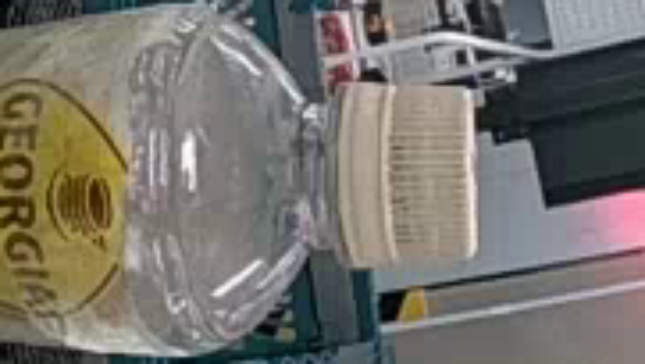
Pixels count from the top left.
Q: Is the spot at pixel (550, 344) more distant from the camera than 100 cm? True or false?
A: True
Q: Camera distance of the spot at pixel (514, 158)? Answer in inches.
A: Around 88.5 in
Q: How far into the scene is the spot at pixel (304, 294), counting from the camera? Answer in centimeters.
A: Around 52.3 cm
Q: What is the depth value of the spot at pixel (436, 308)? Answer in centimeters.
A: Around 223.6 cm
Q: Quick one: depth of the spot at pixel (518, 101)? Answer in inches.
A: Around 57.7 in
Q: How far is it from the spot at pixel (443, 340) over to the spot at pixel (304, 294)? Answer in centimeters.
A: Around 176.6 cm
